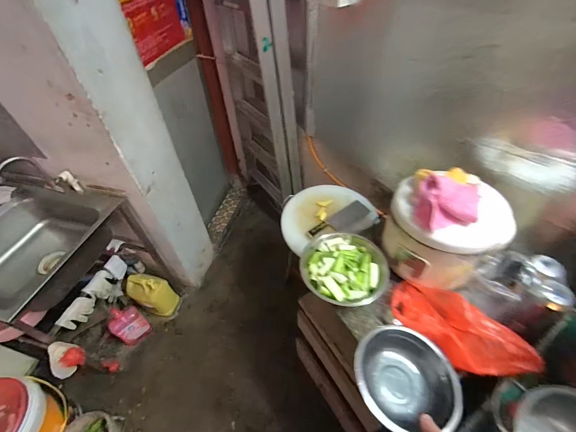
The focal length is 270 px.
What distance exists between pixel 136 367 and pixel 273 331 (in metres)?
0.734

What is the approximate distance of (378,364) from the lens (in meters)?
0.554

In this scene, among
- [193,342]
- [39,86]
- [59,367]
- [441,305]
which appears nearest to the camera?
[441,305]

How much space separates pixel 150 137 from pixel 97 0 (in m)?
0.429

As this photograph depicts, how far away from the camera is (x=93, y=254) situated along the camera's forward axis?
1.079 m

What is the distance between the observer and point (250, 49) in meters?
1.612

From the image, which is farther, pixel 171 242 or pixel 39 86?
pixel 171 242

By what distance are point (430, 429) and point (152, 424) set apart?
4.301ft

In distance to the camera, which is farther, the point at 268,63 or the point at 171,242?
the point at 171,242

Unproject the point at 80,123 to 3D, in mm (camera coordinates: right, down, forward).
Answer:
(-684, -305, 889)

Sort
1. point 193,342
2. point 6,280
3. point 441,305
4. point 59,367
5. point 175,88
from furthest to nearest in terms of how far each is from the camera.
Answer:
point 193,342 > point 175,88 > point 6,280 > point 59,367 > point 441,305

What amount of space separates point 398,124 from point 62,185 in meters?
1.338

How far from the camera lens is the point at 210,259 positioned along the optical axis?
72.49 inches

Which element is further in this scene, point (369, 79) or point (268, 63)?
point (268, 63)

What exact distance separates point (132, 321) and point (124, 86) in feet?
3.735

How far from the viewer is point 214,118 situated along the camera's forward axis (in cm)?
191.3

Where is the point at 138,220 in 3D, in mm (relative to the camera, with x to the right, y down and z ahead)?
(-673, 22, 1214)

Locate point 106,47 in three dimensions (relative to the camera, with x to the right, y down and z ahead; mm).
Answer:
(-562, -521, 833)

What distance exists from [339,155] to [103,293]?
1.324m

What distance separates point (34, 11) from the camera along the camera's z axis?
0.657 meters

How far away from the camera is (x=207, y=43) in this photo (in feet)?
5.167

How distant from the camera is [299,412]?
1.246 meters

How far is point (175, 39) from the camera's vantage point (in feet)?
4.494
